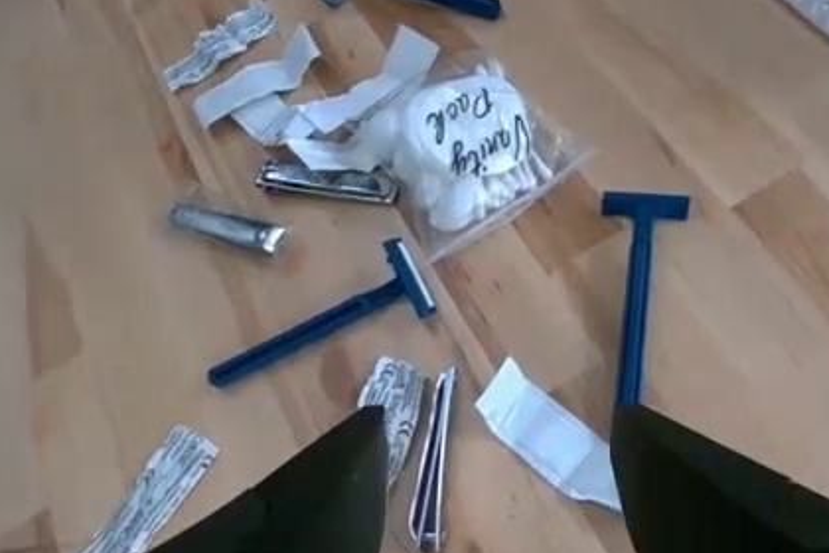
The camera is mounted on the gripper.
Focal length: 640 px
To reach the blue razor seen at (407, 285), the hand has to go left.
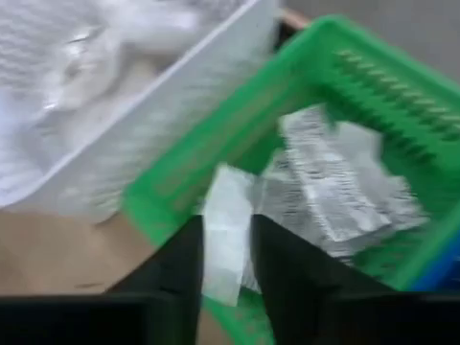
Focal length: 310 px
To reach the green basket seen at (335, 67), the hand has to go right.
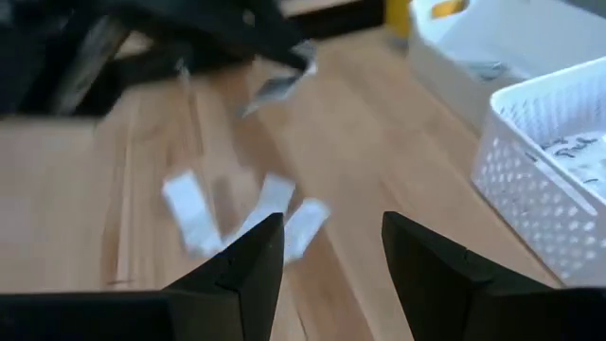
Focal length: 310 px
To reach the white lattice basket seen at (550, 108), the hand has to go right.
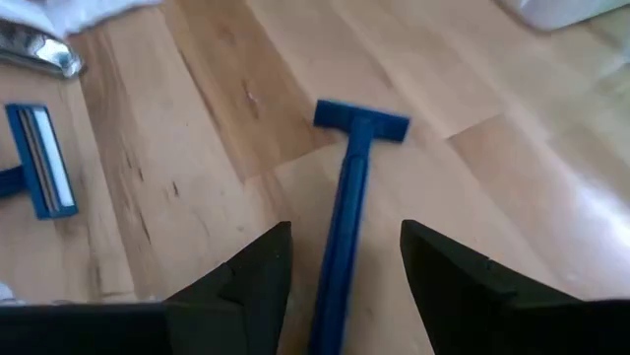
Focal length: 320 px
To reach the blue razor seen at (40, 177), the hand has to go left.
